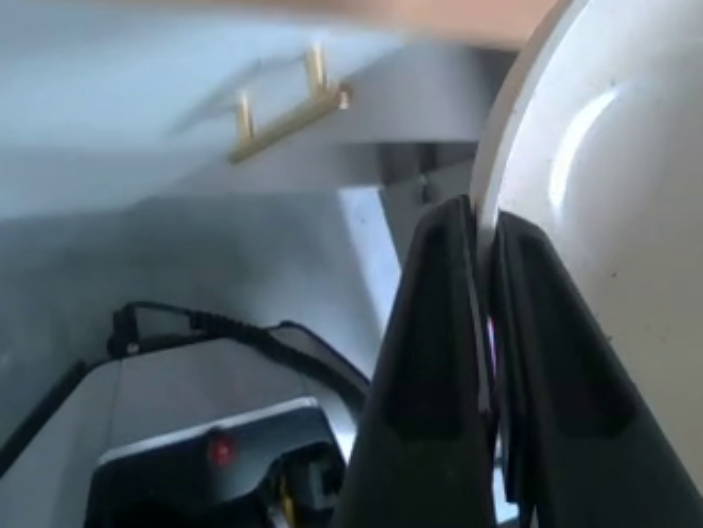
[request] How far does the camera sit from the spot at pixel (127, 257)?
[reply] It's about 93.5 cm away.
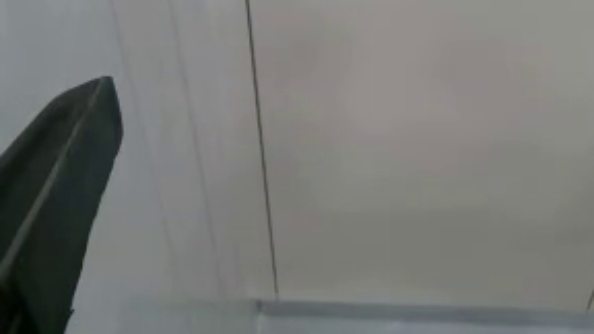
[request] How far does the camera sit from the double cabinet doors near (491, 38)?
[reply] It's about 58.6 cm away.
